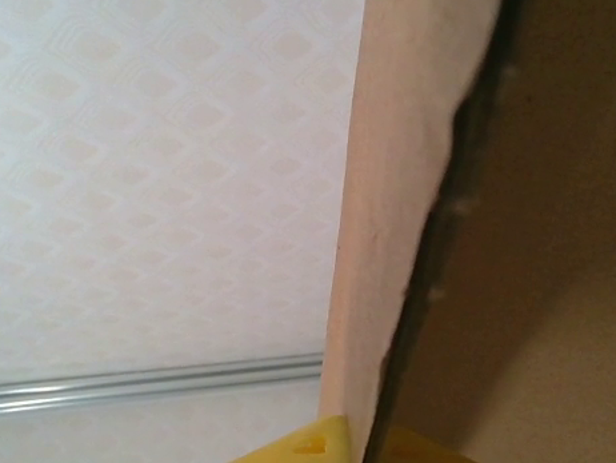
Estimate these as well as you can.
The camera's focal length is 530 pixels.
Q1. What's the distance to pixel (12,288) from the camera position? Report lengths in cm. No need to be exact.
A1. I'd say 60 cm.

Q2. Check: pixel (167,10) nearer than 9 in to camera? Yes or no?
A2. No

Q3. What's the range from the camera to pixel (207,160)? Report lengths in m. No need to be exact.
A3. About 0.49 m.

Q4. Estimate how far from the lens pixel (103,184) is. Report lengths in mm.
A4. It's 498 mm away.

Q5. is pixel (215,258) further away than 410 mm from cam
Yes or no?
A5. Yes

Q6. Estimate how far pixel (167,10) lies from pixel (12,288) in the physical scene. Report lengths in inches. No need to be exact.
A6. Roughly 15 in in a straight line.

